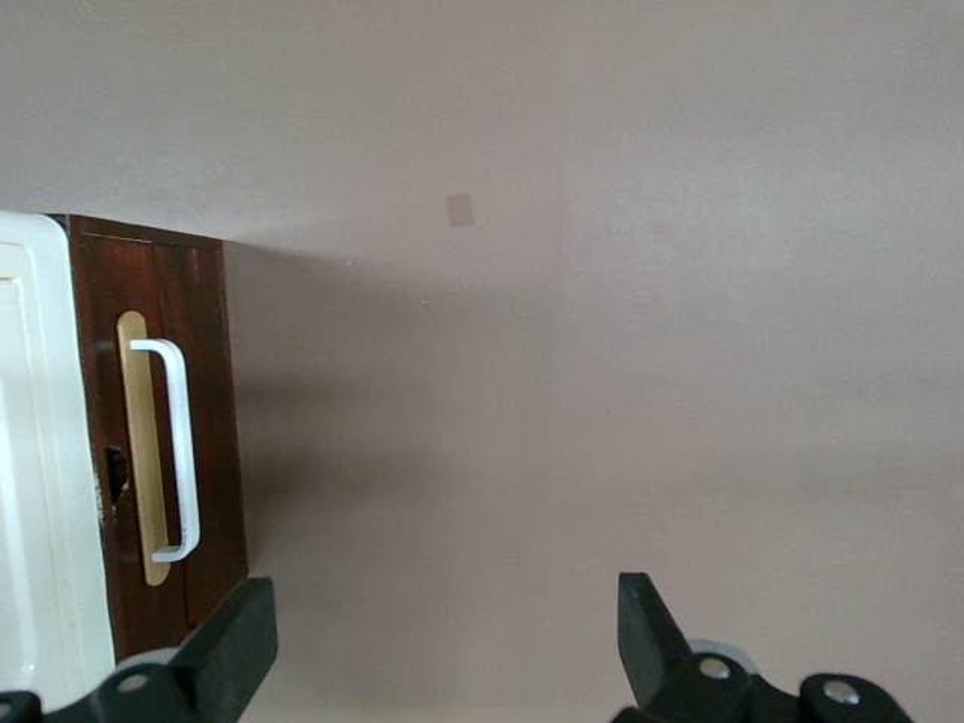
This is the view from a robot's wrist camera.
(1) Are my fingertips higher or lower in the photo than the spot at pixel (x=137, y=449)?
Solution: Lower.
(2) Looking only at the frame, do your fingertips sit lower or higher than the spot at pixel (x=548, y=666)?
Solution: Higher.
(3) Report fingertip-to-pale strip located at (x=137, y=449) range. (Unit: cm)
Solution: 35.4 cm.
